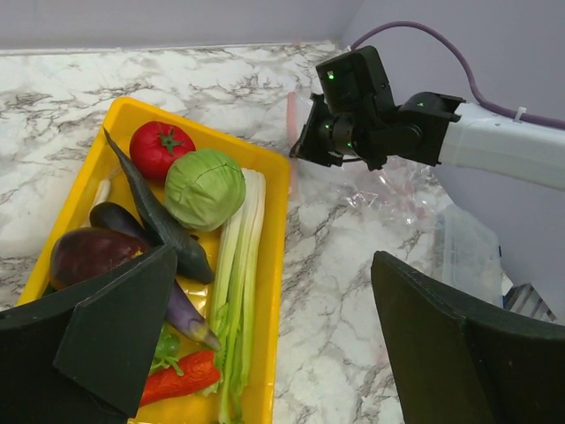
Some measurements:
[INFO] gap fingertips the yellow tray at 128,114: 14.9 inches
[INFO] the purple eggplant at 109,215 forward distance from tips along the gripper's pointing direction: 6.1 inches
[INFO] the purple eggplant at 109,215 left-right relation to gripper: left
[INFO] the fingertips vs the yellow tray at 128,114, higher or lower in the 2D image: lower
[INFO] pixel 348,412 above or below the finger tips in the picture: below
